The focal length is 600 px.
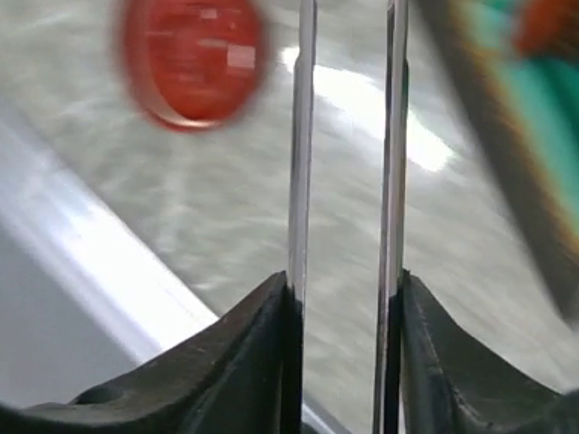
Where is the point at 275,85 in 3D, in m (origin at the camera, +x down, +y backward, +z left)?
(-0.084, -0.384, 0.008)

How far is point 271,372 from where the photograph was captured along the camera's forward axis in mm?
124

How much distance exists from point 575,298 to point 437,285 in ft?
0.281

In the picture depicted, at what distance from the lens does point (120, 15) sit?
1.415ft

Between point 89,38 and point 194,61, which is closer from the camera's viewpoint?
point 194,61

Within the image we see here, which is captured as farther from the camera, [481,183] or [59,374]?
[59,374]

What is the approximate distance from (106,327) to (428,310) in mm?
455

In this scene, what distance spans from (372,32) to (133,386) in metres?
0.297

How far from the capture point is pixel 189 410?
0.241 ft

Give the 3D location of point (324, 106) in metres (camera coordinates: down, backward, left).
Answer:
(-0.068, -0.367, -0.022)

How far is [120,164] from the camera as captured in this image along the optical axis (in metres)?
0.478

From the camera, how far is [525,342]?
324mm

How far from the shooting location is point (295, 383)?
13.8 cm

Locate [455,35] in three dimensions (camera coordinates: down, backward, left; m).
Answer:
(-0.093, -0.296, -0.085)

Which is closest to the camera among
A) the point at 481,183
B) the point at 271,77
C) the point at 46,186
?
the point at 481,183

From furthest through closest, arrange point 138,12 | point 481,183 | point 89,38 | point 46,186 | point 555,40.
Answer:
point 46,186 → point 89,38 → point 138,12 → point 481,183 → point 555,40

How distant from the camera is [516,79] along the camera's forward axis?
28.6 centimetres

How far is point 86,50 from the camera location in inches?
18.66

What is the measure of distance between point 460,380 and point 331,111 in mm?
299

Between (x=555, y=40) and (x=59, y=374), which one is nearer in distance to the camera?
(x=555, y=40)

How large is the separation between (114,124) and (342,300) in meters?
0.225

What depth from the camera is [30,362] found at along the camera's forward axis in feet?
1.957

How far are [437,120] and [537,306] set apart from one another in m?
0.118
